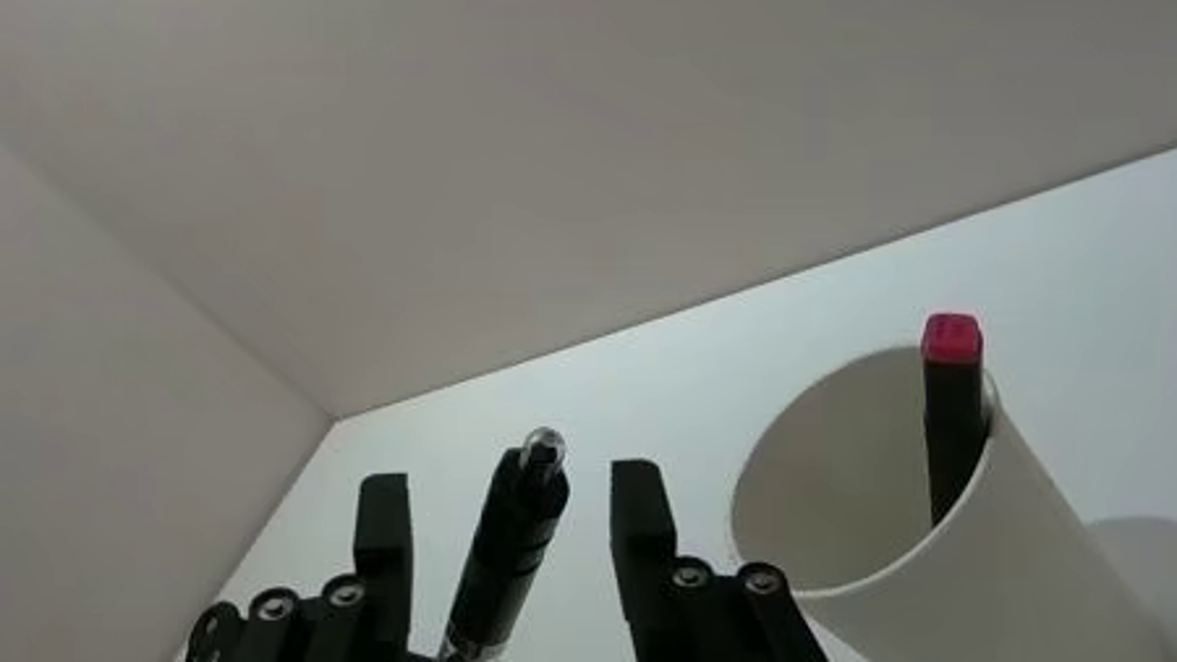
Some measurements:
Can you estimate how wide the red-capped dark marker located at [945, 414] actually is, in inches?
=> 0.6 inches.
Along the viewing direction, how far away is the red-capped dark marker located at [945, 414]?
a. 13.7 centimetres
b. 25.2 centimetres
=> b
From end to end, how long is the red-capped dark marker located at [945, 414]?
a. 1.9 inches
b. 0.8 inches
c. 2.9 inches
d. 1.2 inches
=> a
